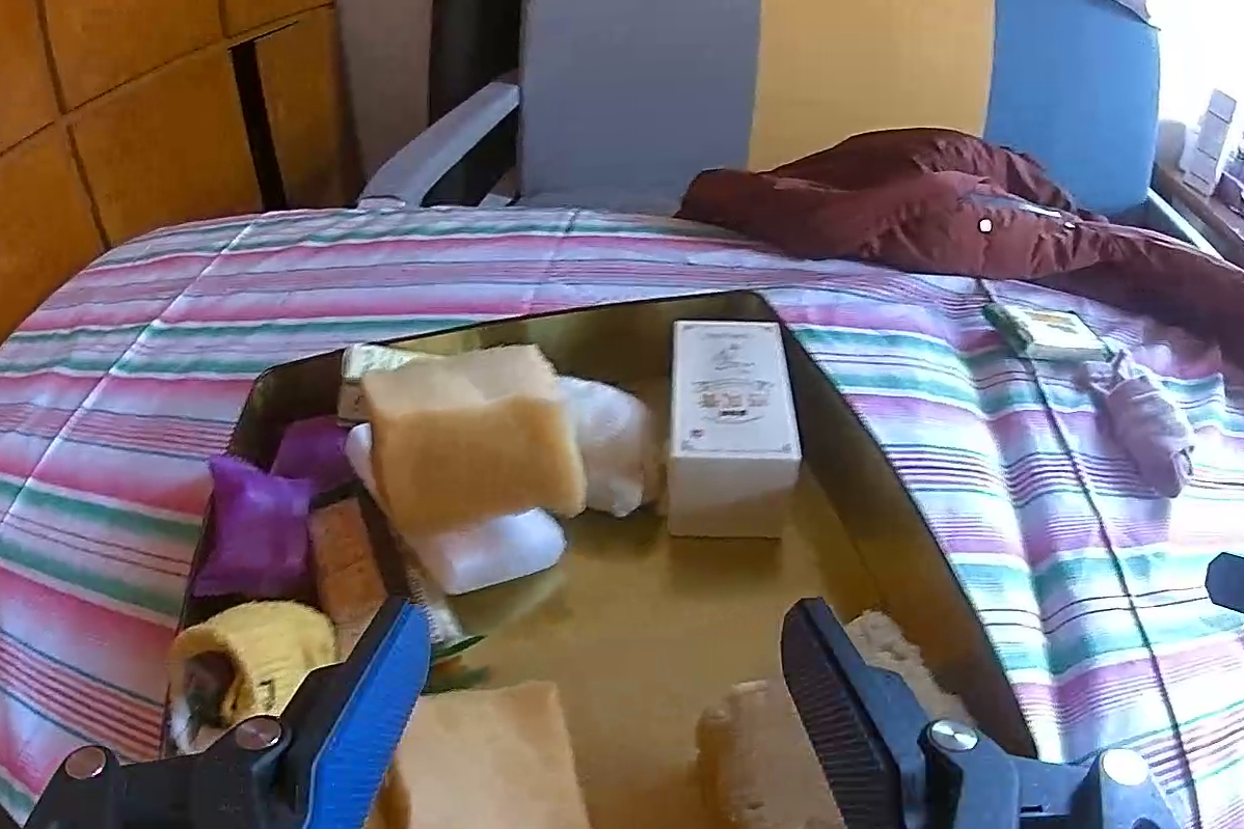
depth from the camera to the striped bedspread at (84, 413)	36 centimetres
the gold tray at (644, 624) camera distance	26 centimetres
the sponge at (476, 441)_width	7 centimetres
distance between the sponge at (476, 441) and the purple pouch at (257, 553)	11 centimetres
